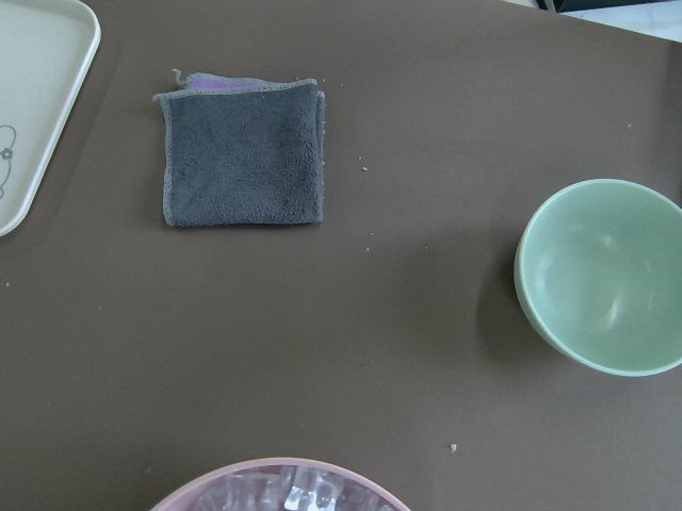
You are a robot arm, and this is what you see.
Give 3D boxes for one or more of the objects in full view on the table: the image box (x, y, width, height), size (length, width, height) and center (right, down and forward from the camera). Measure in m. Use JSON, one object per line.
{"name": "gray cloth", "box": [155, 80, 170, 147], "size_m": [0.129, 0.121, 0.017], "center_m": [-0.079, -0.082, 0.395]}

